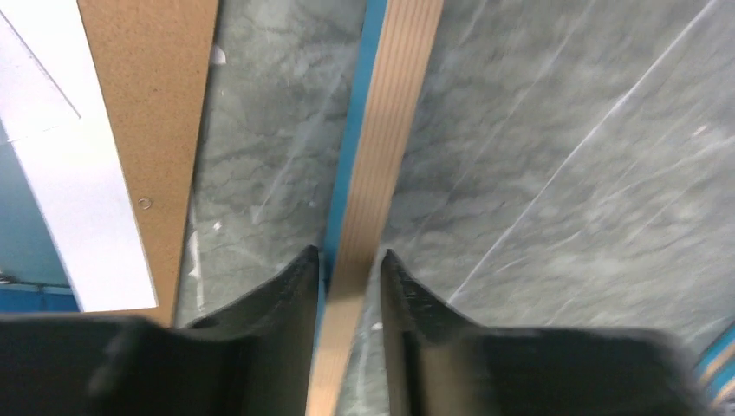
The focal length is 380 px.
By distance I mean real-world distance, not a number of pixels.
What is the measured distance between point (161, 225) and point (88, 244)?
26mm

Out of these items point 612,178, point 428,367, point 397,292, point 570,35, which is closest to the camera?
point 428,367

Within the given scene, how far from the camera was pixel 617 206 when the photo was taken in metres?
0.181

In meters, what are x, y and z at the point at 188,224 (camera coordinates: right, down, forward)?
(-0.066, 0.005, 0.138)

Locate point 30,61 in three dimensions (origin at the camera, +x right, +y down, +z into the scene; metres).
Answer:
(-0.089, -0.039, 0.098)

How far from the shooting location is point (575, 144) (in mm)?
155

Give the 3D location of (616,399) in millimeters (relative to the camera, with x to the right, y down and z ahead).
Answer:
(20, 15, 30)

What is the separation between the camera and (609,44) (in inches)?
5.28

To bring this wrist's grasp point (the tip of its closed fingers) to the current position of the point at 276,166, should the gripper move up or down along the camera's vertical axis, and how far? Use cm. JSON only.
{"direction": "up", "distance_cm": 3.3}

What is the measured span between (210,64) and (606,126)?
0.152 meters

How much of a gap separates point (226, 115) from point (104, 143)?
0.121 ft

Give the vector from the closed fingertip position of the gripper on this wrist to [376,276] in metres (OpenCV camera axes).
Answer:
(0.011, 0.013, 0.023)

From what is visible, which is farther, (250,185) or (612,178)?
(612,178)

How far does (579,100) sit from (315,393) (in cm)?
16.9

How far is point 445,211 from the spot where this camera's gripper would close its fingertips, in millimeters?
45

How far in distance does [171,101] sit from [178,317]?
0.097 metres

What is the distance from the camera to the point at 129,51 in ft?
0.332

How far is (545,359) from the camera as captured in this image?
0.032m

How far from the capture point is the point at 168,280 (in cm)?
14.5

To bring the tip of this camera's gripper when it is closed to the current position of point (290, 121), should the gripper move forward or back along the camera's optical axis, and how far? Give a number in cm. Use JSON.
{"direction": "back", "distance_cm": 2.4}

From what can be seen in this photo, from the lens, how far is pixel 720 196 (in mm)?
193

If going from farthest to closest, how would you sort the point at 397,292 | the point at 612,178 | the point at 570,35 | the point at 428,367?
the point at 612,178, the point at 570,35, the point at 397,292, the point at 428,367

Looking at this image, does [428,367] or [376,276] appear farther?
[376,276]

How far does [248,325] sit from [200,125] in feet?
0.243

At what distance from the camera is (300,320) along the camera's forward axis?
0.093 metres

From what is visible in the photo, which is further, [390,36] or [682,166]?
[682,166]

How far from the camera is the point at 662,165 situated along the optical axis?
6.79 inches
